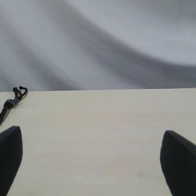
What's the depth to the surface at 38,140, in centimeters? Roughly 47.6 cm from the viewpoint.
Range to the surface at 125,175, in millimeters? Depth: 378 mm.
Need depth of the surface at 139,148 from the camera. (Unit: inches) The depth is 17.4 in.
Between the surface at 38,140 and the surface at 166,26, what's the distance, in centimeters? It comes to 68.4 cm.
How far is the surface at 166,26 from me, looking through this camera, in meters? About 0.863 m from the camera.
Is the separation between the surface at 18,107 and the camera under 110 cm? yes
